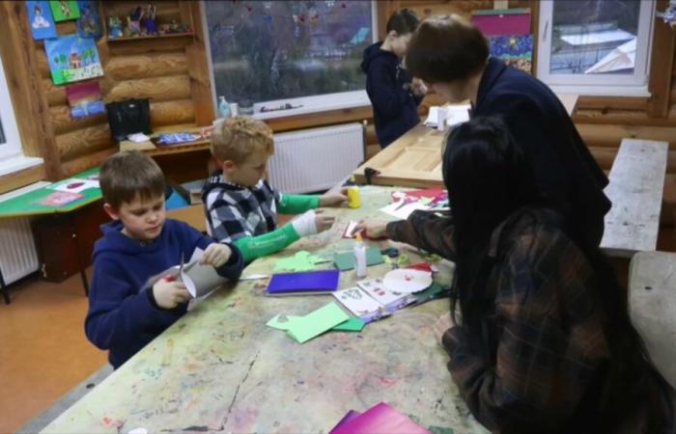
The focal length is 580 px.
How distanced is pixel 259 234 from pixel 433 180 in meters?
0.88

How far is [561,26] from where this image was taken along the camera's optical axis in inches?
183

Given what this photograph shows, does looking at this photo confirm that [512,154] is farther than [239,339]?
No

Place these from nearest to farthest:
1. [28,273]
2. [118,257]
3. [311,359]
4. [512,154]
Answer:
[512,154] < [311,359] < [118,257] < [28,273]

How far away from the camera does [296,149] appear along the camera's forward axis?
4859 mm

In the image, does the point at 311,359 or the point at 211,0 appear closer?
the point at 311,359

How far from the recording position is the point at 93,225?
13.0 feet

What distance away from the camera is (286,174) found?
193 inches

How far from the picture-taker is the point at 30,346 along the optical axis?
314cm

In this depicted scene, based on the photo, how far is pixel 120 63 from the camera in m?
4.38

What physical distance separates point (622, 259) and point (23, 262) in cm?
350

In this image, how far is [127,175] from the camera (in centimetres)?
169

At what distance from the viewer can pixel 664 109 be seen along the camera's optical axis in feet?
14.1

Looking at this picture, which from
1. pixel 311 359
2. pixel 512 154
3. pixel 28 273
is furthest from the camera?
pixel 28 273

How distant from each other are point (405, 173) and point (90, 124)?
269 cm

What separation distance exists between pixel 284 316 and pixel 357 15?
405 cm

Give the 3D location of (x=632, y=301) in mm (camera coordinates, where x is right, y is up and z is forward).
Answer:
(846, -243, 1681)

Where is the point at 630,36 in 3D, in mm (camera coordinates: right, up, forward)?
(2230, 1382, 4461)

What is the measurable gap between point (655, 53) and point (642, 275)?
304cm

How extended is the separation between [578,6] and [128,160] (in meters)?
4.05

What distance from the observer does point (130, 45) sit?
14.5 ft

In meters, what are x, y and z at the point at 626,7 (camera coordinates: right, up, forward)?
(2.17, 1.58, 4.41)
